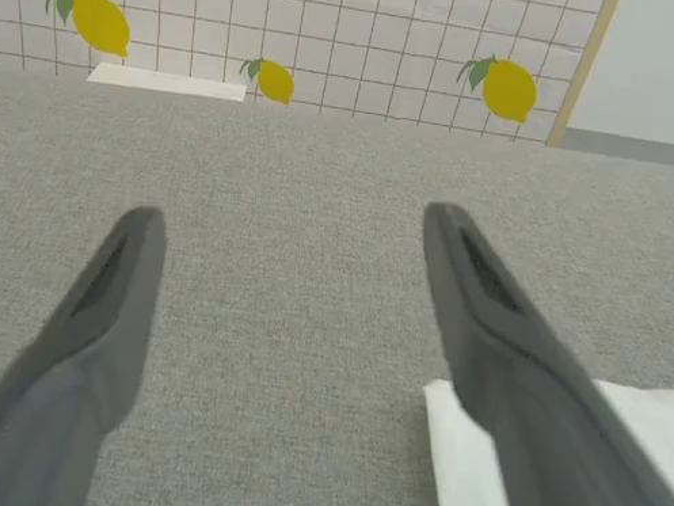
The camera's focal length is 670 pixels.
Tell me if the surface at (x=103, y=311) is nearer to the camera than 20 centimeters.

yes

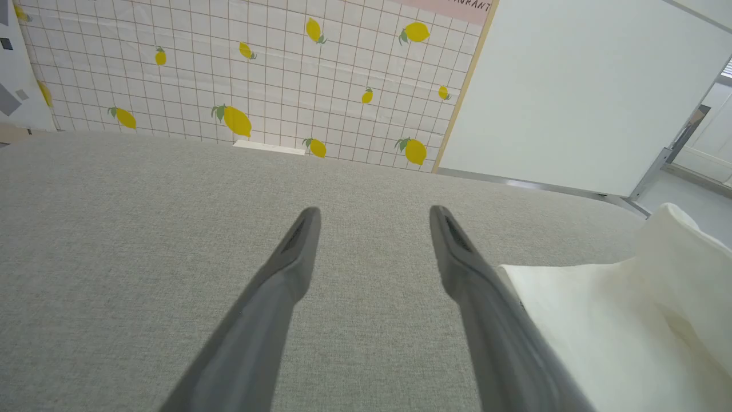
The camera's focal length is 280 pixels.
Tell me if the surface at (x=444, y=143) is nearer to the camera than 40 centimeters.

no

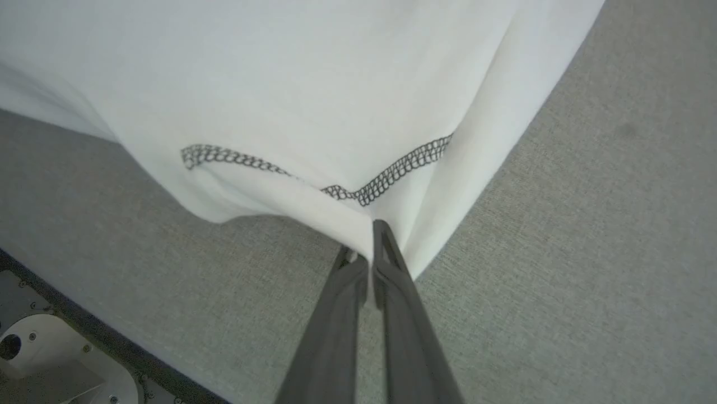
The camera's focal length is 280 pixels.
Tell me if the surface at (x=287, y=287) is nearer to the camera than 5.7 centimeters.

no

